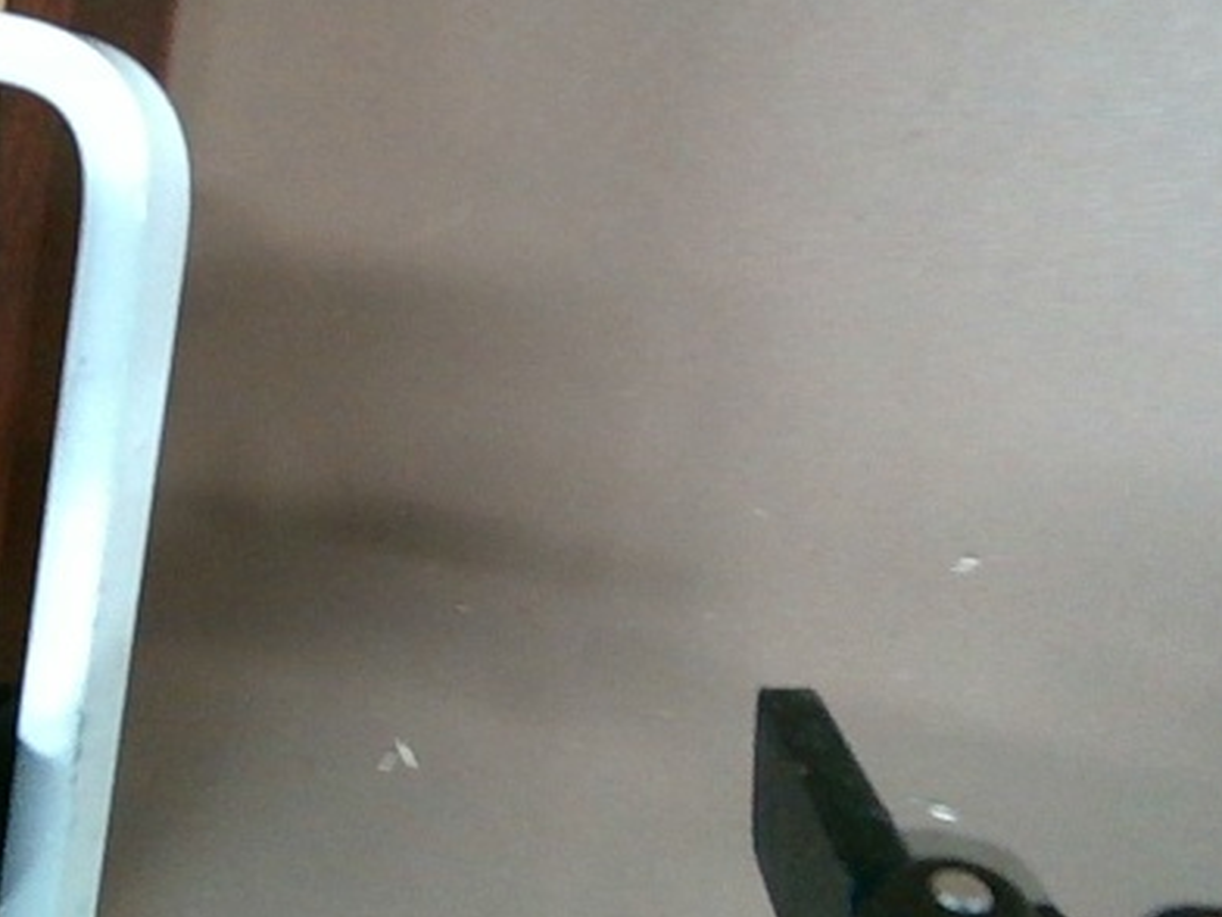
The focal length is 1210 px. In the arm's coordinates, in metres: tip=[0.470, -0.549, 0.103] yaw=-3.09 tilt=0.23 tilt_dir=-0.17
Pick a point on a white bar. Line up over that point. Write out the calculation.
White bar: at (110, 435)
Spot straight below the gripper: (537, 550)
Gap right in the image ≈ -0.020 m
Gap up in the image ≈ 0.049 m
Image right, in the arm's axes = (cos(yaw), sin(yaw)) = (cos(-3.09), sin(-3.09)) = (-0.999, -0.052)
Image up, in the arm's axes = (-sin(yaw), cos(yaw)) = (0.052, -0.999)
Move = gap right × image right + gap up × image up = -0.020 × (-0.999, -0.052) + 0.049 × (0.052, -0.999) = (0.023, -0.048) m
New position = tip + move = (0.470, -0.549) + (0.023, -0.048) = (0.493, -0.597) m
Distance to move = √(0.023² + (-0.048)²) = 0.053 m
Already lined up (within 0.02 m)? 0.053 ≥ 0.02, so no
